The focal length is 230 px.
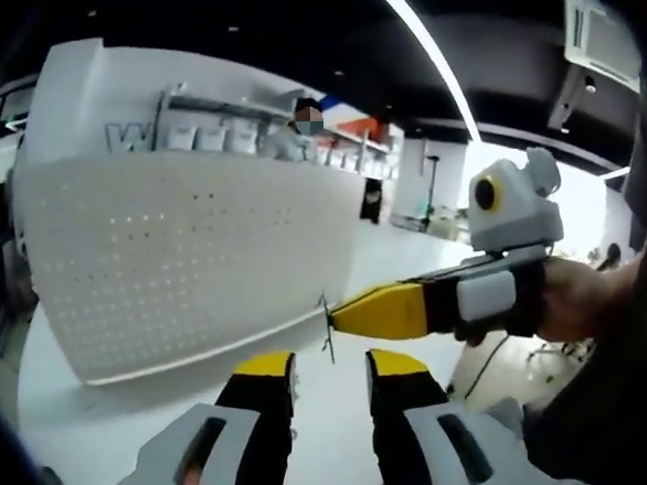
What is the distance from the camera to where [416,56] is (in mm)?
2085

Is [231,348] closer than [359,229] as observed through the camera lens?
Yes

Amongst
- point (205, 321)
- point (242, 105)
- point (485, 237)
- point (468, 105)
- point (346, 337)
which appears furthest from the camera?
point (468, 105)

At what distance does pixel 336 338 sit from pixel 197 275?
1.110 feet

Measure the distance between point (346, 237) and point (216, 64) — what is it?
2.911 meters

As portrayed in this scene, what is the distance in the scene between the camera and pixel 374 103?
3.657 metres

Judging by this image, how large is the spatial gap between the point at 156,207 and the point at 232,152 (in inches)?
85.22

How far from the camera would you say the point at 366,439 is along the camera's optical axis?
260 millimetres

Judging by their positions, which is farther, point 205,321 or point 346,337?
point 346,337

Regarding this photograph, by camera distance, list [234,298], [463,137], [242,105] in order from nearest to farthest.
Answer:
[234,298]
[242,105]
[463,137]

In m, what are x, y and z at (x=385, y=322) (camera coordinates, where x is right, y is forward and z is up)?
(0.029, 0.104, -0.038)

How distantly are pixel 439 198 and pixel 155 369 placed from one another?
532.4 centimetres

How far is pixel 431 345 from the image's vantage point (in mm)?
500

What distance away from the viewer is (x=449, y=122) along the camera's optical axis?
12.758ft

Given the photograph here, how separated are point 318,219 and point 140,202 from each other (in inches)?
14.14

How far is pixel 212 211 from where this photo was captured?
1.097 ft

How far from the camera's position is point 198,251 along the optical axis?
333 millimetres

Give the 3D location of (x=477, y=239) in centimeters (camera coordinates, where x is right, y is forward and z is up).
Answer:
(11.9, 15.4, 0.2)

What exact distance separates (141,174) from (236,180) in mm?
155

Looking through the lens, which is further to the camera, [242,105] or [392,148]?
[392,148]

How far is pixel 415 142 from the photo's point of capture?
4743mm

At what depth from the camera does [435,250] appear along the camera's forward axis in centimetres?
140.3

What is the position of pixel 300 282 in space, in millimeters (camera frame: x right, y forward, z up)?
(-52, 531, -92)
